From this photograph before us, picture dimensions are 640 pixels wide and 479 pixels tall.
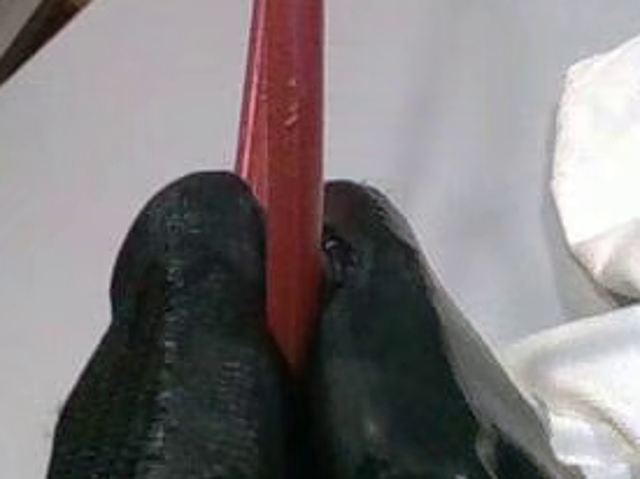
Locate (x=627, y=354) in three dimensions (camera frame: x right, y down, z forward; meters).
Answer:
(0.063, 0.023, 0.208)

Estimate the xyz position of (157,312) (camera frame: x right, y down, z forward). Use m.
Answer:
(-0.012, 0.005, 0.071)

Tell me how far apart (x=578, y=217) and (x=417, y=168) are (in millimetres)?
91

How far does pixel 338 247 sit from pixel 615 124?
0.628 feet

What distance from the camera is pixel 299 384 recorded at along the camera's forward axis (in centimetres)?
7.2

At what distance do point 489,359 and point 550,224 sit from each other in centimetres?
21.2

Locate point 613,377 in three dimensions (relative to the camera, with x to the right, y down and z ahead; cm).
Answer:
(5.9, 2.8, 20.6)

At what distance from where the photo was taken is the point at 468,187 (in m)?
0.30

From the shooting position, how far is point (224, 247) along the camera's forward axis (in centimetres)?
7.7

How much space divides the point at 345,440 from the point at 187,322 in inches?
0.56

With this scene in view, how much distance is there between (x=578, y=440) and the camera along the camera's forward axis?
0.666 ft

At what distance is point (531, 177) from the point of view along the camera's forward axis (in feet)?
0.96

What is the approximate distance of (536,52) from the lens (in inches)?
13.13

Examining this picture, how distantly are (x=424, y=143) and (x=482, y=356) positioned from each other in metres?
0.26

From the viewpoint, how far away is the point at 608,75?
27.3cm

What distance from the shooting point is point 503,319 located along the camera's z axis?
0.26 metres

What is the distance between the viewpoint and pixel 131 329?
0.07 m

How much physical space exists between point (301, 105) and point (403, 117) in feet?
0.90
